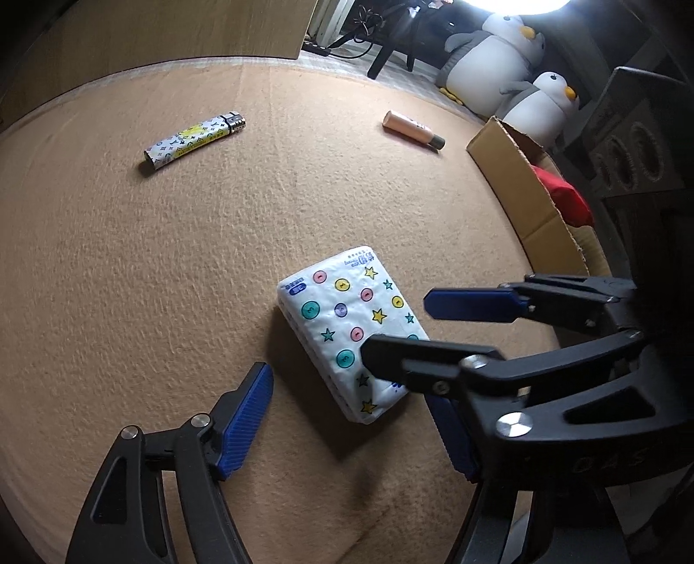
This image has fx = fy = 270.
- proximity winner pixel (283, 488) vs pixel (330, 100): Pixel (283, 488)
- proximity winner pixel (368, 413) vs pixel (417, 401): Pixel (368, 413)
- proximity winner pixel (427, 234) vs pixel (376, 398): Pixel (376, 398)
- camera range to pixel (259, 462): 4.1 inches
- point-to-point distance pixel (376, 398)–pixel (417, 401): 1.8 inches
